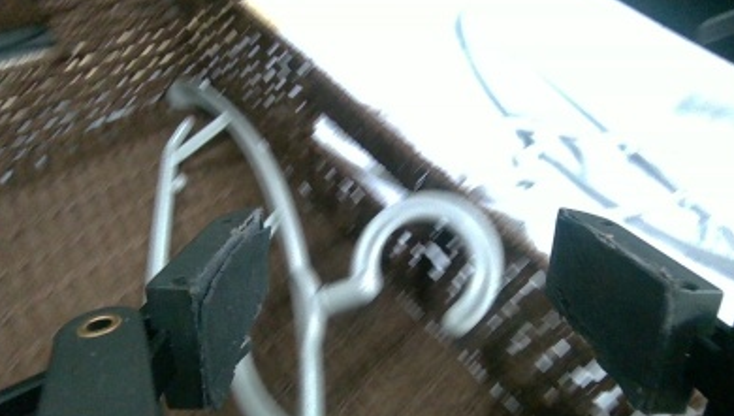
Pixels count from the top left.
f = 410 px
Looking at the spot at (130, 330) and the spot at (706, 153), the one further back is the spot at (706, 153).
Of the spot at (482, 292) and the spot at (512, 110), the one farther from the camera is the spot at (512, 110).
The distance from the spot at (130, 330) to the spot at (646, 160) is 47.2 cm.
The spot at (650, 130) lies at roughly 43.6 cm from the camera.
Along the camera's viewing axis, the spot at (646, 160) is 40.5 cm out.
As the crow flies, the spot at (706, 153) to the spot at (482, 292) is 41.7 cm.
